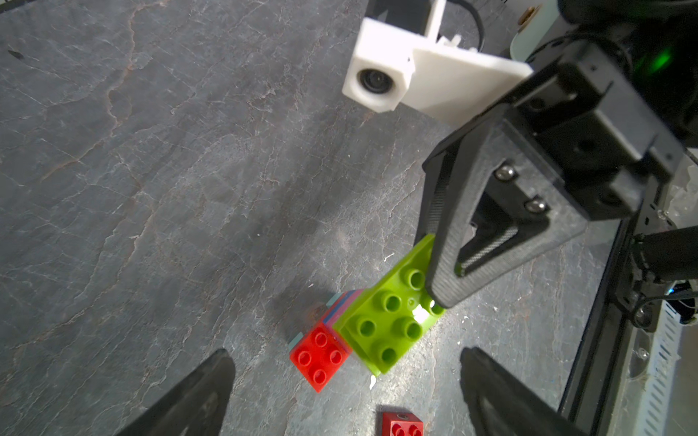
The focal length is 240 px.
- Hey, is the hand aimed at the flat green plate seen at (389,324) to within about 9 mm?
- no
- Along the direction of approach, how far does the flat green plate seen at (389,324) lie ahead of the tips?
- roughly 0.8 in
